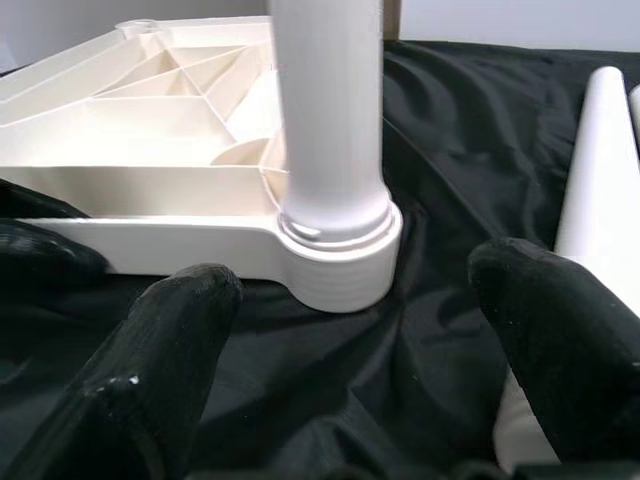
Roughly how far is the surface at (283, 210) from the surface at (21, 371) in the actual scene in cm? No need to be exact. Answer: 11 cm.
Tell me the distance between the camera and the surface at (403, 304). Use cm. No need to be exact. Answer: 16 cm.
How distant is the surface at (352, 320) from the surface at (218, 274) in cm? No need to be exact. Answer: 8 cm.
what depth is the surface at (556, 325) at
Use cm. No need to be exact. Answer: 7 cm.
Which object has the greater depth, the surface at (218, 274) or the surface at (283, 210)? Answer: The surface at (283, 210).
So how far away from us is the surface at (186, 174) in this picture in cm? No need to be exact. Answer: 17 cm.
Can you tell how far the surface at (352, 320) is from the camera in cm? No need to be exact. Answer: 16 cm.
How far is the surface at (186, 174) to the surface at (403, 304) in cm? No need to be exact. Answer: 10 cm.
